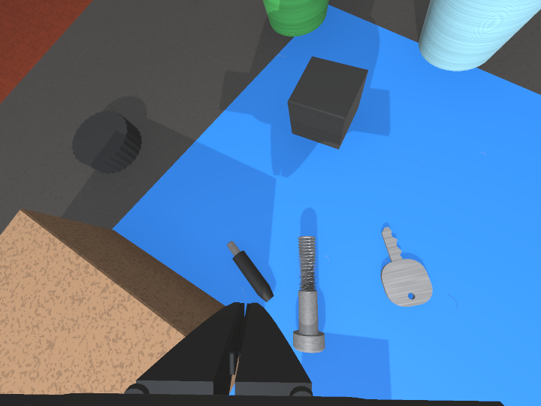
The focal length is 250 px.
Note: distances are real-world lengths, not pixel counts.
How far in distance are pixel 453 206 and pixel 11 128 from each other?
407 millimetres

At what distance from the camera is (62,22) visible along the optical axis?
72.91 inches

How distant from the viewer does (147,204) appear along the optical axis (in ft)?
0.658

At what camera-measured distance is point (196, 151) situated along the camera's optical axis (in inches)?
8.17

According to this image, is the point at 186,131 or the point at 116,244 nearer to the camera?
the point at 116,244

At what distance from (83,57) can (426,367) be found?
1.331 ft

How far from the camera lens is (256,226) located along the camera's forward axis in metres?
0.180

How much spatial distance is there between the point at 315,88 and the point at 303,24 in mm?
98

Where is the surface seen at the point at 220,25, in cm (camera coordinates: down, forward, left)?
(-17.8, 24.6, 5.0)

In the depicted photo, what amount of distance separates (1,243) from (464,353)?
0.854ft

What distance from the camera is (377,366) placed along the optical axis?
144mm

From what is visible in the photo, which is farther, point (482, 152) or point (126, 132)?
point (126, 132)

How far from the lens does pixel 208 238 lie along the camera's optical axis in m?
0.184

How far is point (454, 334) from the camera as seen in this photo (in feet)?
0.467

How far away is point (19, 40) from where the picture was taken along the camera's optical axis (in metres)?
1.873

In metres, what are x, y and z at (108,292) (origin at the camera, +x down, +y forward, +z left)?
(0.041, 0.112, 0.074)

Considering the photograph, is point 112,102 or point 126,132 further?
point 112,102
